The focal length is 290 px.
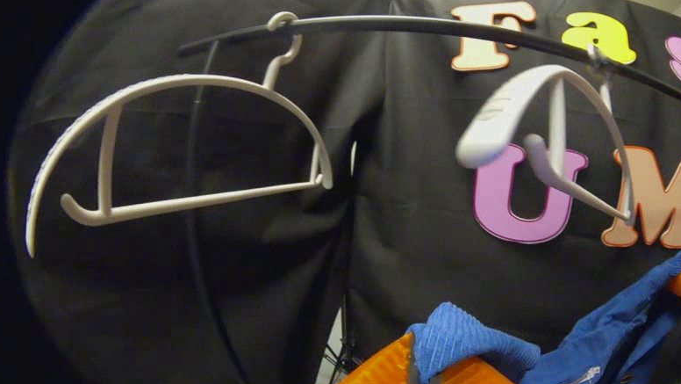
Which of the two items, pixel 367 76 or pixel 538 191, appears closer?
pixel 538 191

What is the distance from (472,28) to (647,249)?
70.5 cm

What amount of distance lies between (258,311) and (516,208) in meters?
0.72

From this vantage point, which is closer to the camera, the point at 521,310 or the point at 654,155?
the point at 654,155

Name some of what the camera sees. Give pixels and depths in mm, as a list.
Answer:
- black clothes rail (424, 27): 192 mm

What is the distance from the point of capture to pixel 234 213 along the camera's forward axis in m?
0.58

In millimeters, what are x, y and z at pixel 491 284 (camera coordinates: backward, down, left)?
(-632, 284, -393)

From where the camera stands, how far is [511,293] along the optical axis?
59.4 centimetres

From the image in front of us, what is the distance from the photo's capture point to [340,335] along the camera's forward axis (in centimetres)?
106.4

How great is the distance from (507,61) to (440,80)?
21.3 cm

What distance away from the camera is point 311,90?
2.294 feet

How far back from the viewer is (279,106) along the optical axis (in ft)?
2.10

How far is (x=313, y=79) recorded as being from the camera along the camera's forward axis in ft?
2.29

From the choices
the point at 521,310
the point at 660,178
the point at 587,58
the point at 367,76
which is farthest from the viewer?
the point at 367,76

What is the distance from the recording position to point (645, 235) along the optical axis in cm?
34.9

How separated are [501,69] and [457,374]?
81.6cm

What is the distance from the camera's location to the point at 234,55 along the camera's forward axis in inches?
20.08

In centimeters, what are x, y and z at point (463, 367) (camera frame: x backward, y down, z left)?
(-8.8, 8.5, -4.6)
